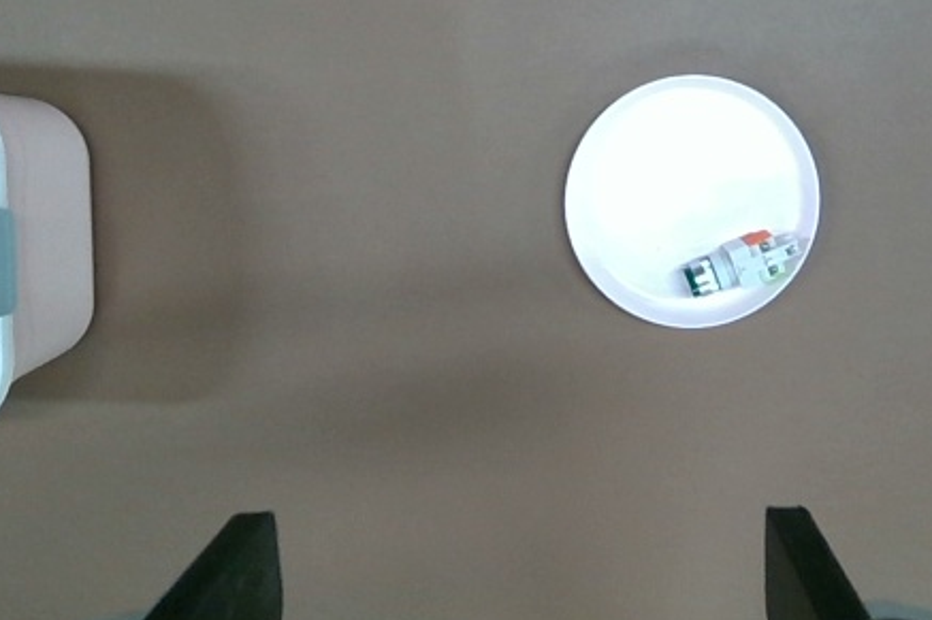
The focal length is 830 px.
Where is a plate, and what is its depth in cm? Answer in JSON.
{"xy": [692, 162], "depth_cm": 61.1}
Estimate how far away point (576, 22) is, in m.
0.605
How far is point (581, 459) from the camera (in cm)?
64.2
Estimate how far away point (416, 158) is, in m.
0.619
